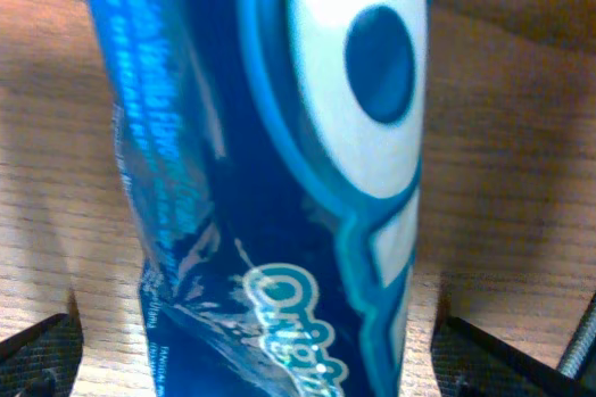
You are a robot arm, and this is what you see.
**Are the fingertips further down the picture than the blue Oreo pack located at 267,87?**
yes

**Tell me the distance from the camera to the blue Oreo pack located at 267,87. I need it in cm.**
3.6

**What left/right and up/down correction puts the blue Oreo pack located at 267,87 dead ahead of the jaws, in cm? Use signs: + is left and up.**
[-0.2, 6.7]

